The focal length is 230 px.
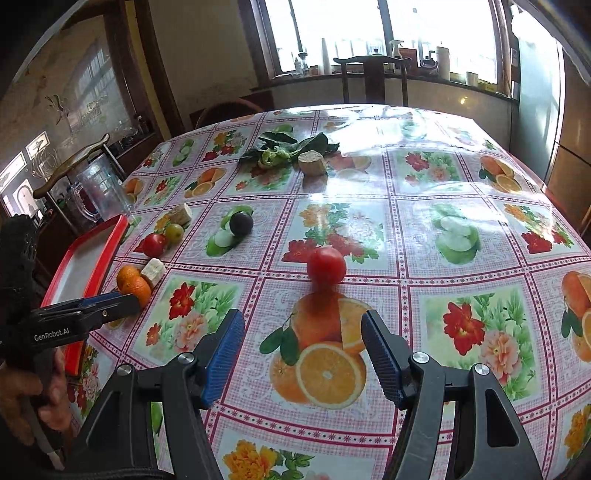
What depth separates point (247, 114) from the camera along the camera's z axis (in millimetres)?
1463

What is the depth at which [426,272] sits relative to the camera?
17.2 centimetres

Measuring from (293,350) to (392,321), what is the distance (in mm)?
75

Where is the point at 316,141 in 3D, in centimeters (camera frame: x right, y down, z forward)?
(2.5, -17.9, 32.9)

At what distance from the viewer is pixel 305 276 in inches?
7.68

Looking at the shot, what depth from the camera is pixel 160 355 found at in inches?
6.26

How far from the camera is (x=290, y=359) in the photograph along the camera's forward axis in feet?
0.482

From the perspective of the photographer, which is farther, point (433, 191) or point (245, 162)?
point (245, 162)

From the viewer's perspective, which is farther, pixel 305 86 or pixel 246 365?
pixel 305 86

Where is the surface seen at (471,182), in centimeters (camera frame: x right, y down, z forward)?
(23.1, -9.7, 23.3)

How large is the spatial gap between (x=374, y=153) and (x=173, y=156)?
459 millimetres

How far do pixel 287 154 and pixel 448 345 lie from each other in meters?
0.324

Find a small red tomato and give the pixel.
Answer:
[326,265]

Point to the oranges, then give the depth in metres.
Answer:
(134, 284), 0.187 metres

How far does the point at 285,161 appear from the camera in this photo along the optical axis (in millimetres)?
333

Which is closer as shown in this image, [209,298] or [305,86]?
[209,298]

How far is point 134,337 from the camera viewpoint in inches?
6.86

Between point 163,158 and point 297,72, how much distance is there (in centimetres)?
130.8

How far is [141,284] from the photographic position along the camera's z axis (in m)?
0.192
